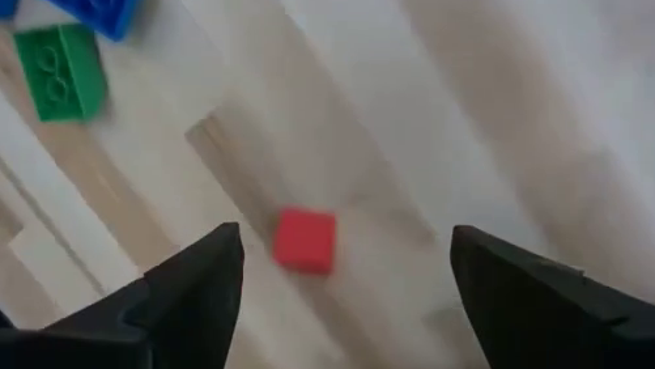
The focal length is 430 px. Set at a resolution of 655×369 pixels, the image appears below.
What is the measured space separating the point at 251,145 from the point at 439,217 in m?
0.104

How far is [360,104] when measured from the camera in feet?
0.668

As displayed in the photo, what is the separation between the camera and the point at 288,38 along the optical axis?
20.0 centimetres

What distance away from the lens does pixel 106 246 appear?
10.69 inches

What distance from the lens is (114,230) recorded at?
26.5cm

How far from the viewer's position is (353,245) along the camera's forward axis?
0.231 metres

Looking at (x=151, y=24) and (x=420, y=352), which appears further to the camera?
(x=420, y=352)

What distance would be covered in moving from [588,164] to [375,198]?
0.097 metres

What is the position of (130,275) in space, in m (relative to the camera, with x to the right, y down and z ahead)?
(-0.130, 0.060, 0.276)

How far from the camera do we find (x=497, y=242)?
93 mm

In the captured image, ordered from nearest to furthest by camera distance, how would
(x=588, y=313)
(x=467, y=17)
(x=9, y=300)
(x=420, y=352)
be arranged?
(x=588, y=313) < (x=467, y=17) < (x=420, y=352) < (x=9, y=300)

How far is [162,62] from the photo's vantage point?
0.218 metres

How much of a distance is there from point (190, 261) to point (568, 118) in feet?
0.568

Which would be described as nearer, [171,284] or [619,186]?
[171,284]

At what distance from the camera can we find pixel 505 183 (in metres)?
0.202

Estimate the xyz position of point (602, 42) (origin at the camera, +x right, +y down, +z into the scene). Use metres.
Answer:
(0.112, -0.058, 0.173)

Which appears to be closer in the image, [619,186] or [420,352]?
[619,186]

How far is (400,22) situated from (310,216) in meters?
0.107

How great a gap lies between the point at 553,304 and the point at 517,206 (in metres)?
0.145

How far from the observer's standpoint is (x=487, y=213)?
0.209m

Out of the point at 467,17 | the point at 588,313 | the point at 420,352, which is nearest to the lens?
the point at 588,313

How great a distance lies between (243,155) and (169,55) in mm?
65

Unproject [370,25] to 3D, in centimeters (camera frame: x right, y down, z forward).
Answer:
(1.9, -7.2, 19.0)
